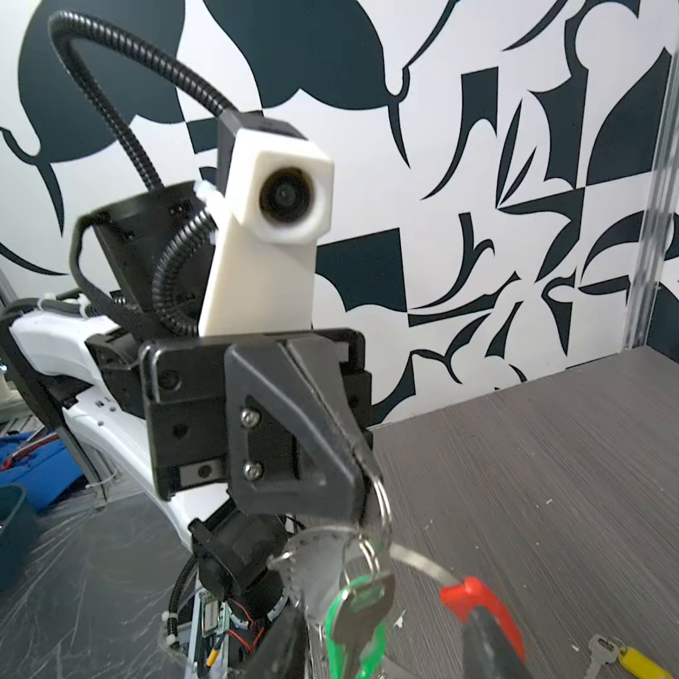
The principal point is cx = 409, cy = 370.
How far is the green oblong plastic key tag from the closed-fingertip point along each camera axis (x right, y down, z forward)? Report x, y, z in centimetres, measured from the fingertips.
-1.4, 2.6, 3.5
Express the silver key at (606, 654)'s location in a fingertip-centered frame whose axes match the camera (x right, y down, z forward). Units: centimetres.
21.5, 19.6, 31.8
